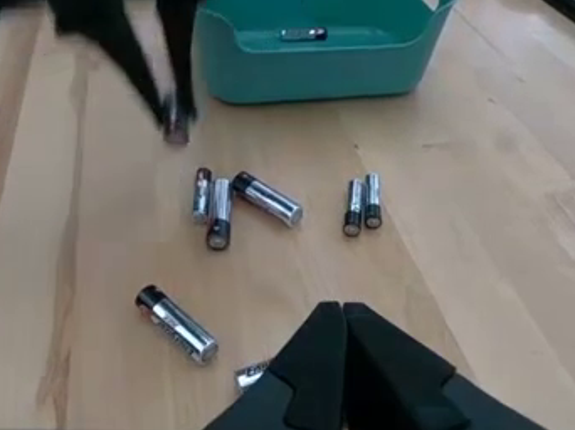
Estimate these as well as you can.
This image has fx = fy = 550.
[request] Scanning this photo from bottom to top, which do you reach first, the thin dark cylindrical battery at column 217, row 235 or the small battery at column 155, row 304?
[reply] the small battery
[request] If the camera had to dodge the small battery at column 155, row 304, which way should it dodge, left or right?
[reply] right
